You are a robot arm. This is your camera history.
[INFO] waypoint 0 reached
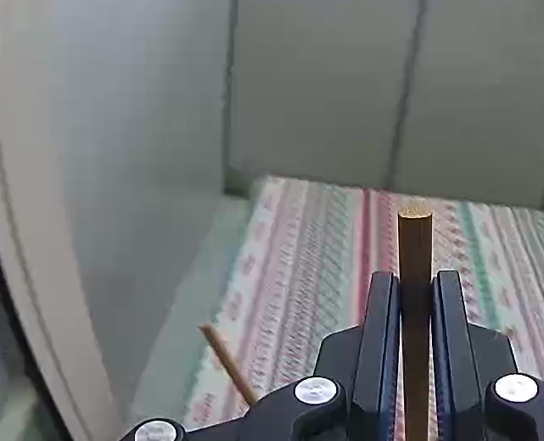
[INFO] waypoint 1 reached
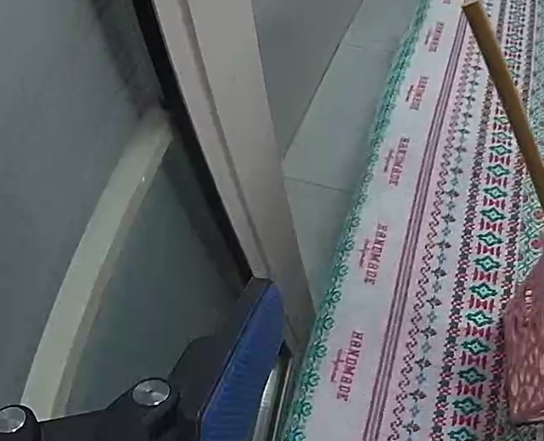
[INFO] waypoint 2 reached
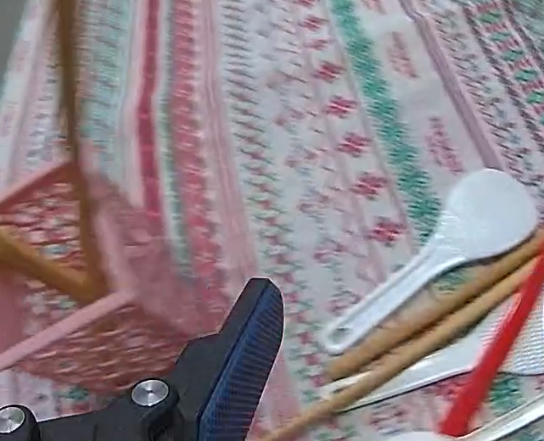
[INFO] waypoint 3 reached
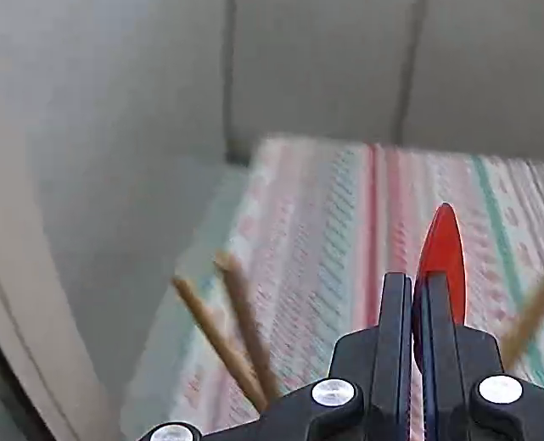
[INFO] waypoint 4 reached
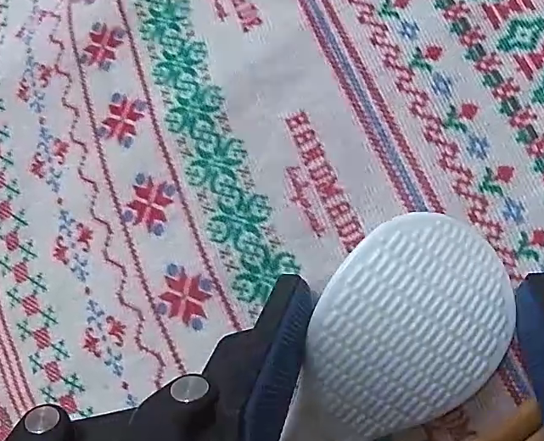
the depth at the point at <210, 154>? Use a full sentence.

The distance from the camera to the point at <210, 154> is 14.9 cm.

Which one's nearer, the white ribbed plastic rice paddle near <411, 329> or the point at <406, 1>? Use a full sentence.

Comparing the white ribbed plastic rice paddle near <411, 329> with the point at <406, 1>, the nearer to the camera is the white ribbed plastic rice paddle near <411, 329>.

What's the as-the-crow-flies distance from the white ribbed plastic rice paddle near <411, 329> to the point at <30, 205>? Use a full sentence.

Measured point to point, the white ribbed plastic rice paddle near <411, 329> and the point at <30, 205> are 13.2 cm apart.

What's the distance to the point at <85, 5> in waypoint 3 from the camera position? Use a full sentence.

The camera sees the point at <85, 5> in waypoint 3 at a depth of 51.9 cm.

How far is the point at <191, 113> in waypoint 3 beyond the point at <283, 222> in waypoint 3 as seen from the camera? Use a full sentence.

The point at <191, 113> in waypoint 3 is farther from the camera than the point at <283, 222> in waypoint 3 by 37.3 cm.

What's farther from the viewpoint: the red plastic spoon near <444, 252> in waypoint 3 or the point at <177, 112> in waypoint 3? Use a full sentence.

Of the red plastic spoon near <444, 252> in waypoint 3 and the point at <177, 112> in waypoint 3, the one with the larger depth is the point at <177, 112> in waypoint 3.

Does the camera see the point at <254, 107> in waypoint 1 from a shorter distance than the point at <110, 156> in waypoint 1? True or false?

False.

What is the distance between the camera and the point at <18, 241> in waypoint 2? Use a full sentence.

The depth of the point at <18, 241> in waypoint 2 is 22.3 cm.

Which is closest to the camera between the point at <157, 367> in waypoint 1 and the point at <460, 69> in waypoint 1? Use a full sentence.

Looking at the point at <157, 367> in waypoint 1 and the point at <460, 69> in waypoint 1, what sits nearer the lens is the point at <157, 367> in waypoint 1.

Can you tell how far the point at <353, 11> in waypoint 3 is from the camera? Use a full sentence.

Relative to the camera, the point at <353, 11> in waypoint 3 sits at a depth of 99.4 cm.

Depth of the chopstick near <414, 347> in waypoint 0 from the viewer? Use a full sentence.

The chopstick near <414, 347> in waypoint 0 lies at roughly 11.7 cm from the camera.

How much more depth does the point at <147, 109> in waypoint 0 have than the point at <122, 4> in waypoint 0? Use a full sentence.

The range offset of the point at <147, 109> in waypoint 0 beyond the point at <122, 4> in waypoint 0 is 16.1 cm.

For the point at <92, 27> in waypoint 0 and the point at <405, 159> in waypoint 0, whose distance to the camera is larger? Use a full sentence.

Of the point at <92, 27> in waypoint 0 and the point at <405, 159> in waypoint 0, the more remote from the camera is the point at <405, 159> in waypoint 0.

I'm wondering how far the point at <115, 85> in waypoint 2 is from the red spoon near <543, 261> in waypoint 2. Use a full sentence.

The 3D distance between the red spoon near <543, 261> in waypoint 2 and the point at <115, 85> in waypoint 2 comes to 32.1 cm.

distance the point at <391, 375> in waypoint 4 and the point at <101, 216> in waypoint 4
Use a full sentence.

The distance from the point at <391, 375> in waypoint 4 to the point at <101, 216> in waypoint 4 is 9.8 cm.

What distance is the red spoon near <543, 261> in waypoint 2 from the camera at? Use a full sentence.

Measured from the camera, the red spoon near <543, 261> in waypoint 2 is 23.9 cm away.

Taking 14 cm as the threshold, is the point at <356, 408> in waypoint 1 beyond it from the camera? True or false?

True.

